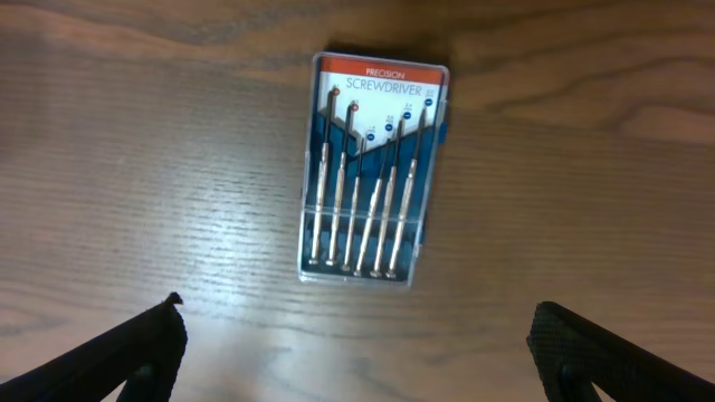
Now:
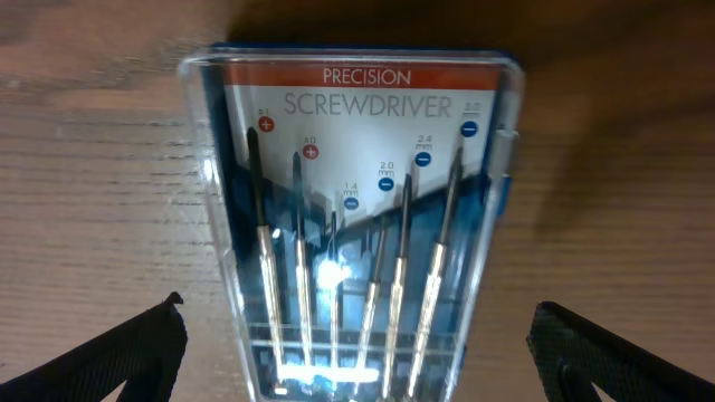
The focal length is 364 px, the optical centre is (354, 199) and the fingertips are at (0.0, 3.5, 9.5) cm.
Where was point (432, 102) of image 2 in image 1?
[413, 87]
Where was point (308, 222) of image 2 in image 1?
[349, 143]
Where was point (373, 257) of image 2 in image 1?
[380, 164]
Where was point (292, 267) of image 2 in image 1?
[336, 168]
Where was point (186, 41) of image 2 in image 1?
[303, 50]
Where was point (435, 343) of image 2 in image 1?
[408, 220]
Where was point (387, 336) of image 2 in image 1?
[383, 210]
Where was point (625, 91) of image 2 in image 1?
[494, 91]
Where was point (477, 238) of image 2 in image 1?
[429, 160]
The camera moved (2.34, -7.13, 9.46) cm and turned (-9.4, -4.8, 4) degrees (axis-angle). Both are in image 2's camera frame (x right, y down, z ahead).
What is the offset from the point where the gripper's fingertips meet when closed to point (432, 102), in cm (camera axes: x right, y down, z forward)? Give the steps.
Match in image 1: (413, 87)
Lens distortion: small
Without the rotation = (413, 87) rotated by (9.4, 4.8, -4) degrees = (439, 9)
Parallax in y = 9 - 102 = -93 px
Pixels from centre = 9 - 199 = -190 px
Depth = (focal length × move down - pixels from centre × move ahead) / parallax = (364 × (-7.13) - (-190) × 9.46) / (-93) = (-2595.32 - (-1797.4)) / (-93) = -797.92 / (-93) = 8.6 cm
Right of the camera = (x - centre x) × depth / focal length = (432 - 354) × 8.6 / 364 = 1.8 cm
Down from the camera = (y - centre y) × depth / focal length = (102 - 199) × 8.6 / 364 = -2.3 cm
From the fingertips = (right, down, depth) - fingertips = (1.8, -2.3, 8.6) - (0.0, 3.5, 9.5) = (1.8, -5.8, -0.9) cm
Between the fingers? no
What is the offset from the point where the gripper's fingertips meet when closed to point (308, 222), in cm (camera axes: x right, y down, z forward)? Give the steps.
Match in image 1: (349, 143)
Lens distortion: small
Without the rotation = (349, 143) rotated by (9.4, 4.8, -4) degrees = (374, 79)
Parallax in y = 79 - 222 = -143 px
Pixels from centre = 79 - 199 = -120 px
Depth = (focal length × move down - pixels from centre × move ahead) / parallax = (364 × (-7.13) - (-120) × 9.46) / (-143) = (-2595.32 - (-1135.2)) / (-143) = -1460.12 / (-143) = 10.2 cm
Right of the camera = (x - centre x) × depth / focal length = (308 - 354) × 10.2 / 364 = -1.3 cm
Down from the camera = (y - centre y) × depth / focal length = (222 - 199) × 10.2 / 364 = 0.6 cm
From the fingertips = (right, down, depth) - fingertips = (-1.3, 0.6, 10.2) - (0.0, 3.5, 9.5) = (-1.3, -2.9, 0.7) cm
Between the fingers? no
